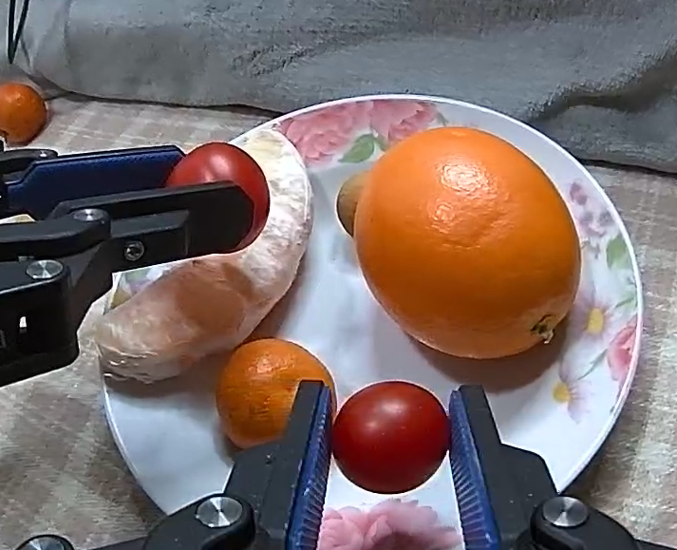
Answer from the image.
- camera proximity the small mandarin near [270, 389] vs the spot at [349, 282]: the small mandarin near [270, 389]
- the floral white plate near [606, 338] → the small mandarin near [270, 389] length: 9.9 cm
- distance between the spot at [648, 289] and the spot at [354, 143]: 12.9 cm
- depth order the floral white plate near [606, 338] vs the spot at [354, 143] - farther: the spot at [354, 143]
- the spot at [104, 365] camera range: 17.8 cm
